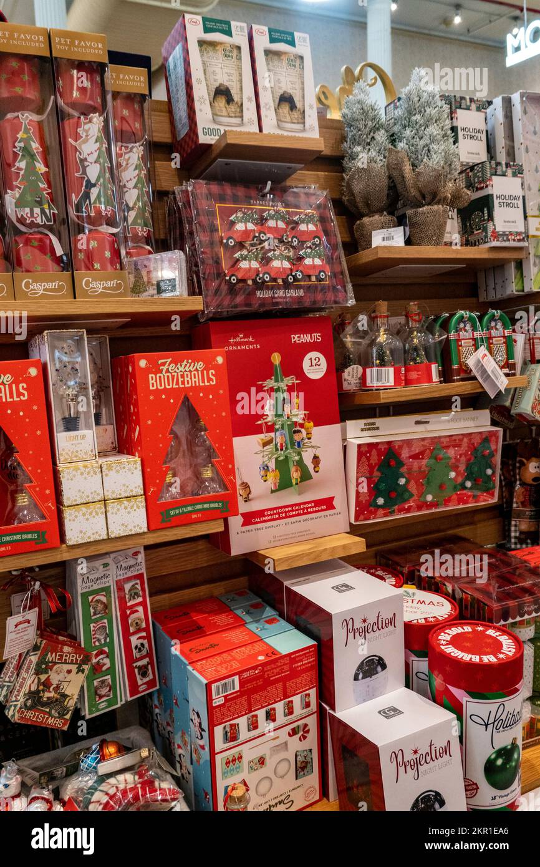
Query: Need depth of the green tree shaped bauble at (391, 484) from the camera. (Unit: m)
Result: 1.136 m
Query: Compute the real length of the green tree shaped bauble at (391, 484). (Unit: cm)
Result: 9.0 cm
